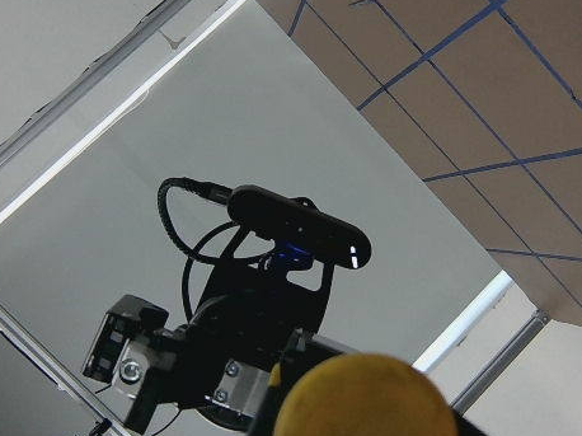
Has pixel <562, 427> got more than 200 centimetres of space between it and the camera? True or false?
True.

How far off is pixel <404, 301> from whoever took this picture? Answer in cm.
About 266.5 centimetres.

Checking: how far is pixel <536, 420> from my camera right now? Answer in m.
About 2.723 metres.

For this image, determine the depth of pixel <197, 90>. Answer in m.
About 2.555 metres.

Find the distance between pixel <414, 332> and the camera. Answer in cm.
About 267.7 centimetres.

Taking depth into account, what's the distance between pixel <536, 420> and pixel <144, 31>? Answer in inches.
About 95.5 inches.

